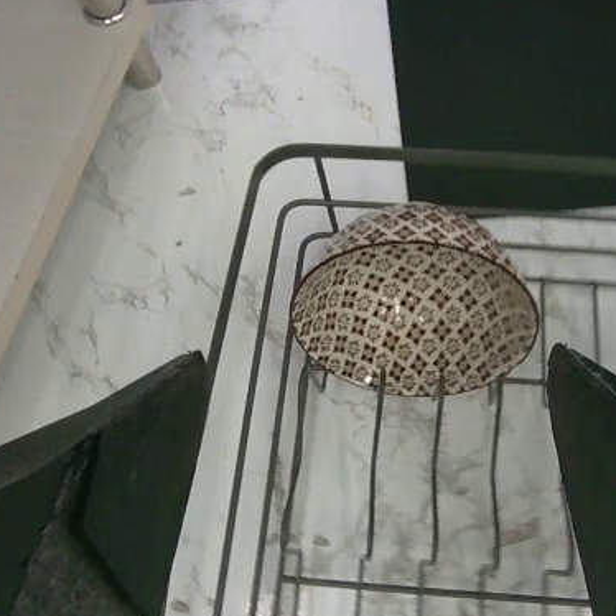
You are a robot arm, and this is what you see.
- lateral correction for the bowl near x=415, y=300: Right 2 cm
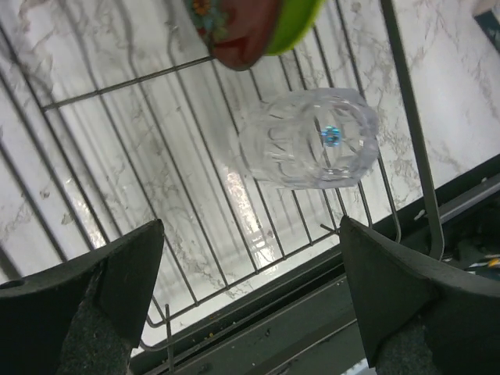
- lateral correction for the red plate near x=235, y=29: Left 1 cm
